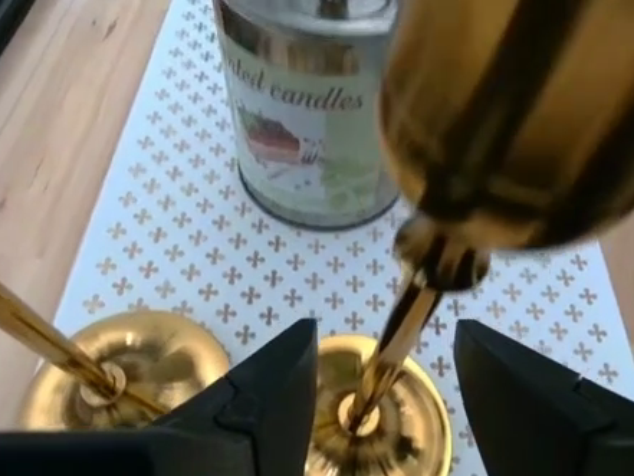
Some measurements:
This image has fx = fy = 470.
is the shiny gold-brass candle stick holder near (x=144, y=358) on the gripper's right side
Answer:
No
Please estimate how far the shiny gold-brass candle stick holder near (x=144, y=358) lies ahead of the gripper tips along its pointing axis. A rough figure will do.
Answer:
3 cm
